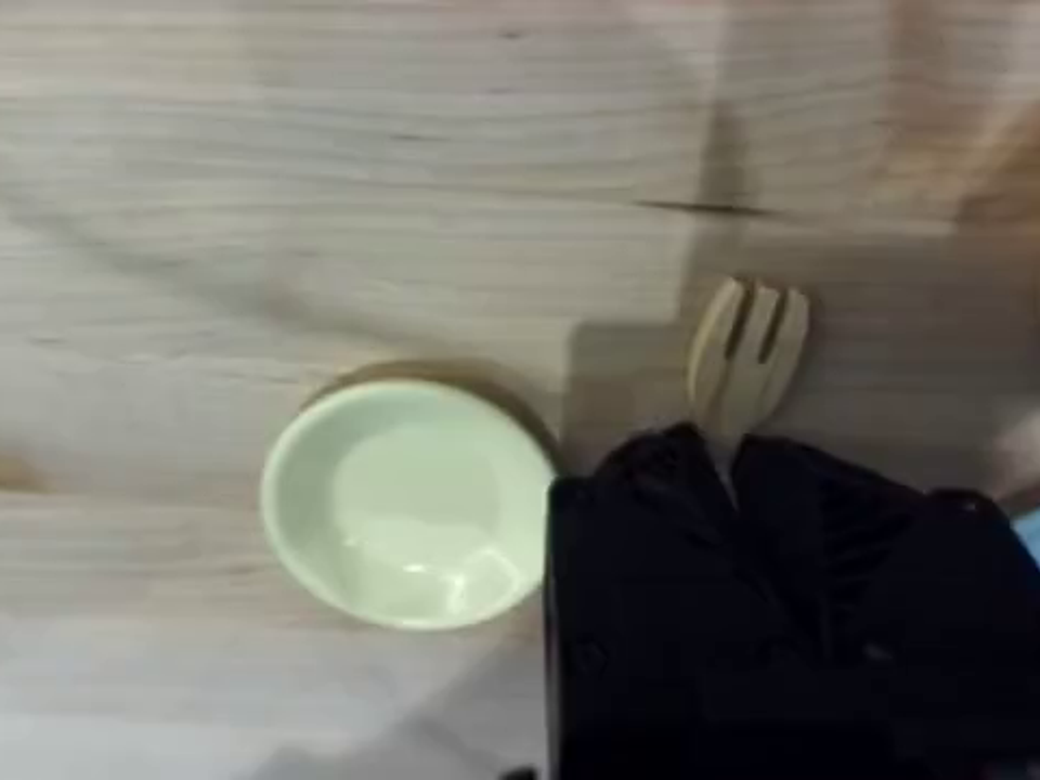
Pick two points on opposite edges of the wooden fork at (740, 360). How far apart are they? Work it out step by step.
True span ≈ 2.7 cm
Opposite edges: (693, 340), (790, 383)
Span in pixels = √((790 - 693)² + (383 - 340)²) = 106 px
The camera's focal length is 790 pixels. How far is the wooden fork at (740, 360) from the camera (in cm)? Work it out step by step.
Depth = focal length × true span / span in pixels = 790 × 2.7 / 106 = 20.1 cm
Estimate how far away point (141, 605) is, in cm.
23.9
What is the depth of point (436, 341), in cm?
19.7
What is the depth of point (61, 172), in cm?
17.9
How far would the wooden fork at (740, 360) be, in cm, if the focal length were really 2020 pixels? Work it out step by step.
Depth = focal length × true span / span in pixels = 2020 × 2.7 / 106 = 51.5 cm
